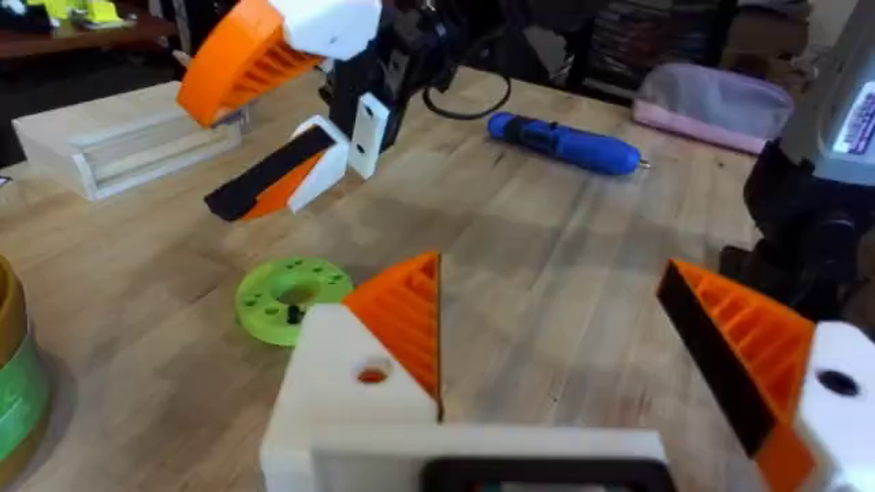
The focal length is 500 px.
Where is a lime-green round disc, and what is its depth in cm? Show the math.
Pixel: (302, 282)
Opposite edges: (248, 332), (323, 260)
Size in pixels = sqrt((323 - 248)^2 + (332 - 260)^2) = 104 px
Actual size: about 8.5 cm
Depth = focal length * actual size / size in pixels = 500 * 8.5 / 104 = 40.9 cm
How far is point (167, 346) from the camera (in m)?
0.358
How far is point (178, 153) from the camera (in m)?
0.564
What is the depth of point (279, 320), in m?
0.368
